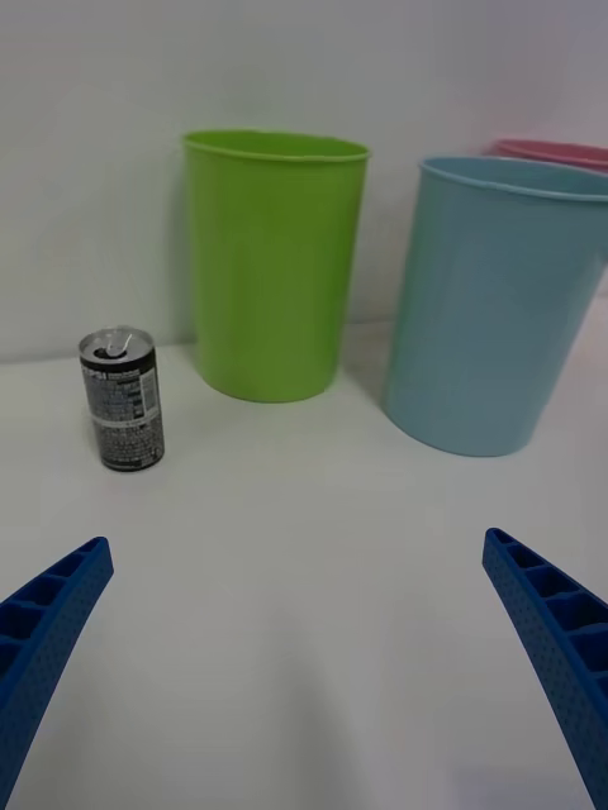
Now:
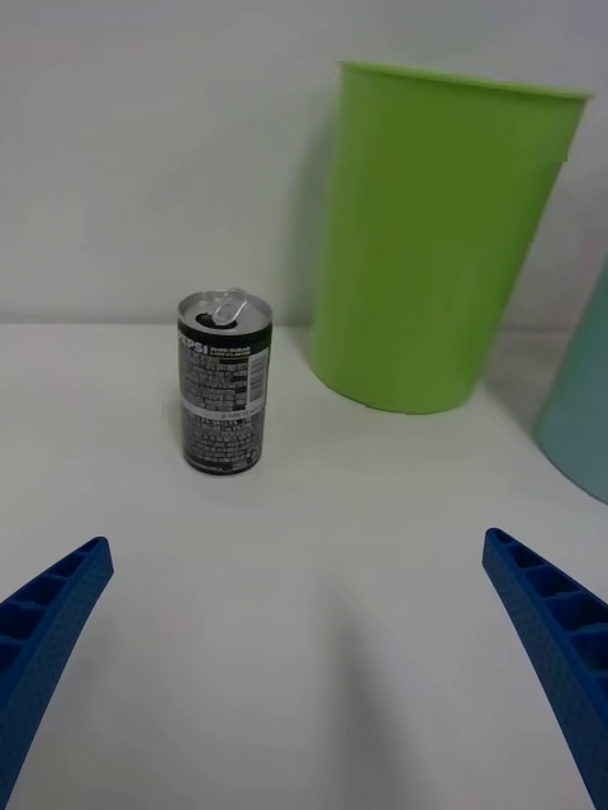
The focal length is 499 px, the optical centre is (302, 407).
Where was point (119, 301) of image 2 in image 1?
[22, 340]
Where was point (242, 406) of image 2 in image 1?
[141, 415]
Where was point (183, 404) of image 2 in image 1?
[94, 419]
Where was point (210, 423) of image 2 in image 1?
[118, 431]
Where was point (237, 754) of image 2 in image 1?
[167, 649]
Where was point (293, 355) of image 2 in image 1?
[184, 366]
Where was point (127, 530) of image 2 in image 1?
[63, 524]
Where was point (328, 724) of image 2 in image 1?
[229, 620]
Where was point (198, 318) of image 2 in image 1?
[95, 353]
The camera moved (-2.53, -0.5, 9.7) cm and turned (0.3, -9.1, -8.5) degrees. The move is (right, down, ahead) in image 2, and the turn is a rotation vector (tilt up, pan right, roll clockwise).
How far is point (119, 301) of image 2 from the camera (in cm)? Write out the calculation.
Same point in image 1: (22, 340)
Lens distortion: small
With the camera's turn undone = (22, 340) rotated by (-0.3, 9.1, 8.5) degrees = (130, 315)
Disparity in y = 315 - 301 = 14 px
Pixels from centre = 315 - 407 = -92 px
Depth = (focal length * move down - pixels from centre * move ahead) / disparity = (499 * (-0.5) - (-92) * 9.7) / 14 = (-249.5 - (-892.4)) / 14 = 642.9 / 14 = 45.9 cm
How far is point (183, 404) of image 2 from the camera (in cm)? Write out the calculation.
Same point in image 1: (94, 419)
Lens distortion: small
With the camera's turn undone = (94, 419) rotated by (-0.3, 9.1, 8.5) degrees = (182, 397)
Disparity in y = 397 - 404 = -7 px, too small to triangulate
Depth by eye ≈ 29.4 cm
